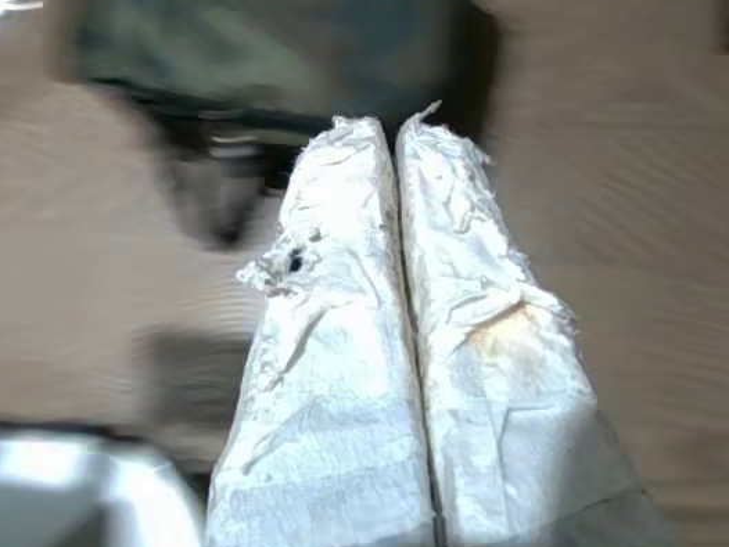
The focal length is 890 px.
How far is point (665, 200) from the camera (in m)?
0.782
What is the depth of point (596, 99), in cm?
81.6
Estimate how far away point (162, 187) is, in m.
0.869
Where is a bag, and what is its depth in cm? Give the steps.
Location: (275, 14)
Edge pixels: (76, 41), (443, 92)
Size in the image = sqrt((443 - 76)^2 + (92 - 41)^2) = 371 px
Real size ≈ 30.0 cm
Depth = focal length * real size / size in the image = 890 * 30.0 / 371 = 72.0 cm
